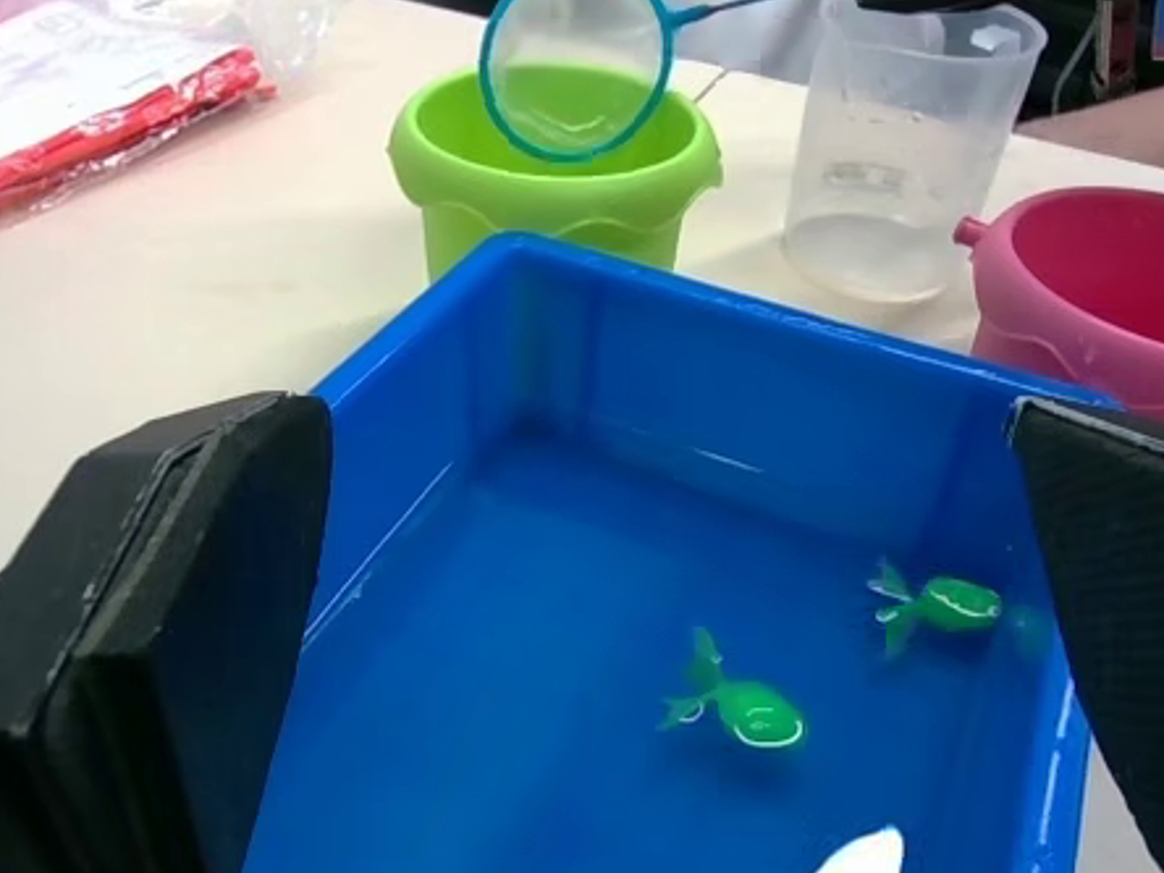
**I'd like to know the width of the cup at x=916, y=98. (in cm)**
Around 7.6 centimetres across.

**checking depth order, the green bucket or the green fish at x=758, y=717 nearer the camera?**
The green fish, by the look of it.

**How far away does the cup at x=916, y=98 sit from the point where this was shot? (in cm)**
Around 35.3 centimetres.

